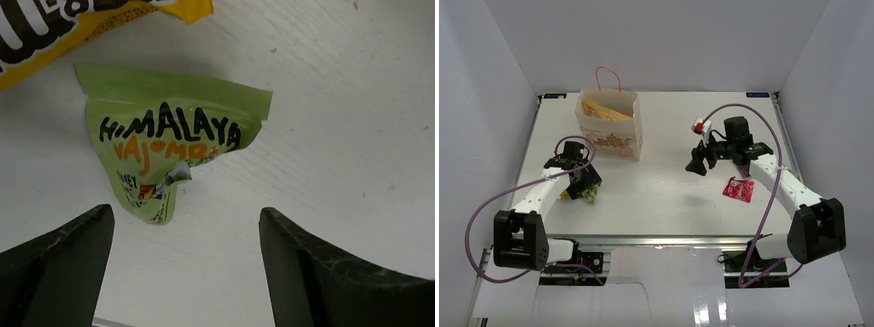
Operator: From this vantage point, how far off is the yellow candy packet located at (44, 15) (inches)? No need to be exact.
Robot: about 4 inches
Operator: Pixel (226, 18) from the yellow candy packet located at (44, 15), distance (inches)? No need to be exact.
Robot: about 3 inches
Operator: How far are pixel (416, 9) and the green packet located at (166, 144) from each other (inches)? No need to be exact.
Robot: about 6 inches
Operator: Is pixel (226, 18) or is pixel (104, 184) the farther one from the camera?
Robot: pixel (104, 184)
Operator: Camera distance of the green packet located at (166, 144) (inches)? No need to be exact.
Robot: about 6 inches
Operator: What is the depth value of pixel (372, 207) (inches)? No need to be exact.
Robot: about 9 inches
